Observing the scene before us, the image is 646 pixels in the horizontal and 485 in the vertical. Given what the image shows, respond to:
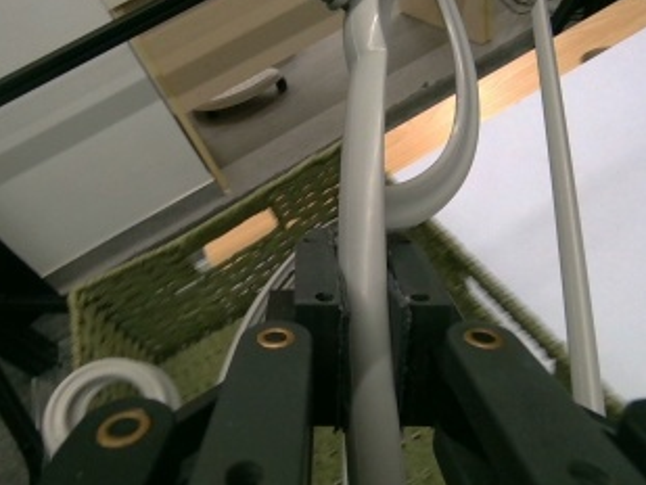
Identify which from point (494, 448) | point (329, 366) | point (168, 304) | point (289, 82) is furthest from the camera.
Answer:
point (289, 82)

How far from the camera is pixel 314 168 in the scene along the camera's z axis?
373mm

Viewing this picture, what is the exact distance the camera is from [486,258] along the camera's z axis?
0.403 m

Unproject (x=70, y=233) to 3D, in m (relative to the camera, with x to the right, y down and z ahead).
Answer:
(-0.785, -0.029, 1.376)

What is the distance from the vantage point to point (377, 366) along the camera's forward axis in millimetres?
82

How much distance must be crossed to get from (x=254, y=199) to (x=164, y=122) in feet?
3.661

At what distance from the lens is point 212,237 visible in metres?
0.372

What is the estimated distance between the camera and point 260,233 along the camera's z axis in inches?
20.34

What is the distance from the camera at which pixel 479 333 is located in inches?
2.99

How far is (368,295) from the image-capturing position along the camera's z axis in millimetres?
88

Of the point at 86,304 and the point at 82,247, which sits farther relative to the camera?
the point at 82,247

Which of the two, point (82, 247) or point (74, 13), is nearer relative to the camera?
point (74, 13)

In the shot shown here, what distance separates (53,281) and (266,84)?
3.687 ft

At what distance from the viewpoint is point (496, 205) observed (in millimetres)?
438

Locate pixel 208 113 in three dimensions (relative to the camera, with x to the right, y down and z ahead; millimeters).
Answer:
(-514, -574, 2003)

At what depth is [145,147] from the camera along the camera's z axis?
1.359m

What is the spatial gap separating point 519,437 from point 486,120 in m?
0.535

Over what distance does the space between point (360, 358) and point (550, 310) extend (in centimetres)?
32.1

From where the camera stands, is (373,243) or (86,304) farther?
(86,304)

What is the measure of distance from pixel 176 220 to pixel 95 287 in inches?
48.13

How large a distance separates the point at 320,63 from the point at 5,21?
124.8 cm

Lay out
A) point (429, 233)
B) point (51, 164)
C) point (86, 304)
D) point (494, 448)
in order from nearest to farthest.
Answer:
point (494, 448)
point (429, 233)
point (86, 304)
point (51, 164)

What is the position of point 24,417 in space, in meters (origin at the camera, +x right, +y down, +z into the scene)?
(-0.714, 0.417, 1.053)
